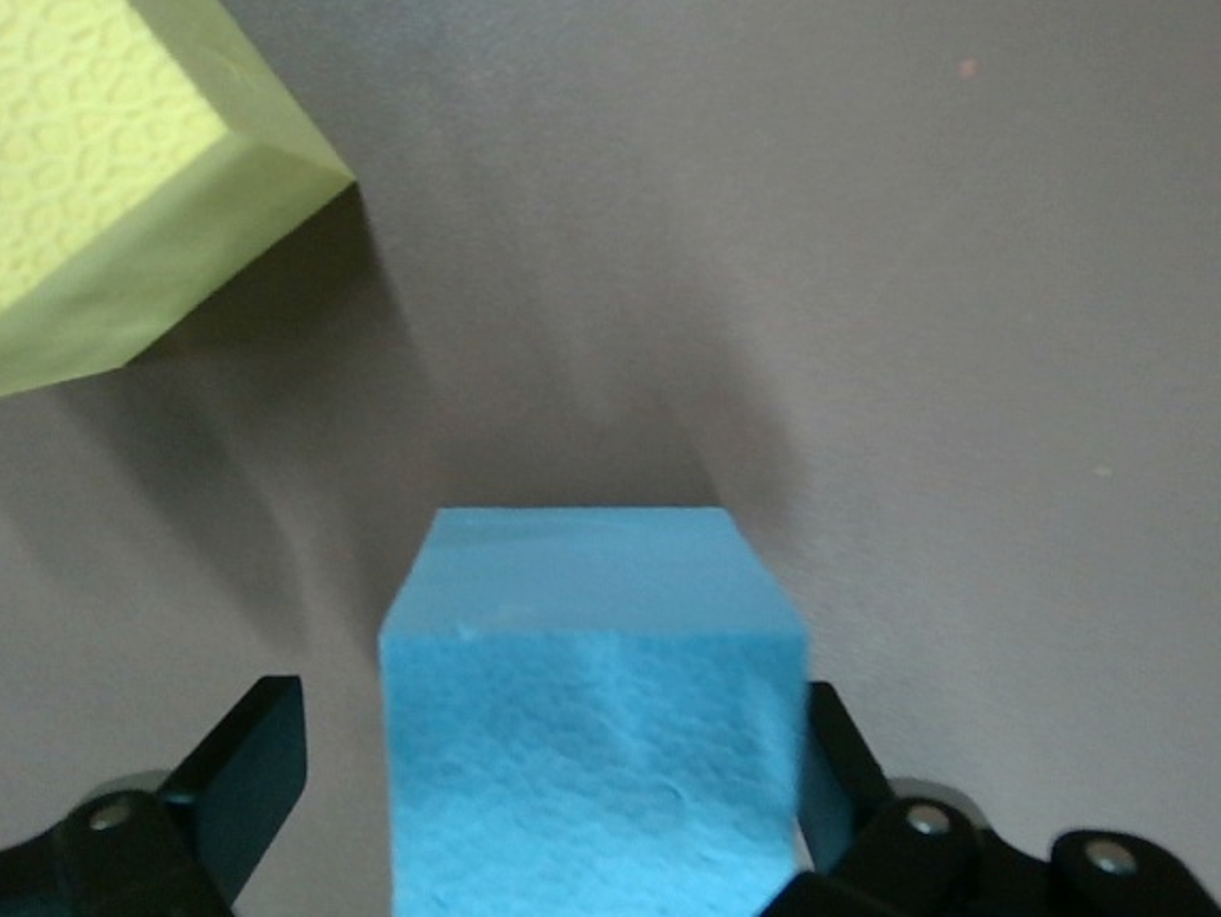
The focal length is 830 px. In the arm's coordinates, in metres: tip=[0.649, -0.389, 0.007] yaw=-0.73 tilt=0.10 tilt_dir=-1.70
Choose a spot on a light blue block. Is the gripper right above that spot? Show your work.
Light blue block: pixel (592, 728)
Spot straight below the gripper: (546, 727)
Error right in the image ≈ 0.007 m
Error up in the image ≈ 0.028 m
Image right, in the arm's axes = (cos(yaw), sin(yaw)) = (cos(-0.73), sin(-0.73)) = (0.745, -0.667)
Image up, in the arm's axes = (-sin(yaw), cos(yaw)) = (0.667, 0.745)
Move = error right × image right + error up × image up = 0.007 × (0.745, -0.667) + 0.028 × (0.667, 0.745) = (0.024, 0.016) m
New position = tip + move = (0.649, -0.389) + (0.024, 0.016) = (0.673, -0.373) m
Length of the move = √(0.024² + 0.016²) = 0.029 m
Lined up (within 0.02 m)? 0.029 ≥ 0.02, so no
